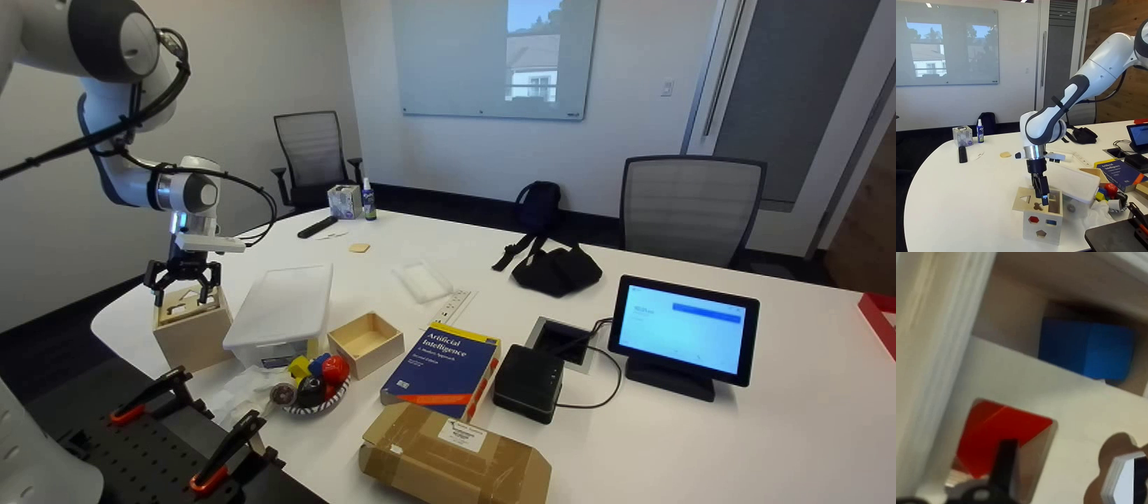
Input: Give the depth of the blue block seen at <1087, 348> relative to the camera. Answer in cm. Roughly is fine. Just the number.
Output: 23
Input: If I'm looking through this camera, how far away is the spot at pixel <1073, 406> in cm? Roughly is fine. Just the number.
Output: 16
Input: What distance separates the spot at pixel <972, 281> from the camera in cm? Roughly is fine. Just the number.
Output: 13
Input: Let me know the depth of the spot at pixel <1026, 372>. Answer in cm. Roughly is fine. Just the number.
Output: 15
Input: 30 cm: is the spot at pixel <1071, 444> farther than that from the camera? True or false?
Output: false
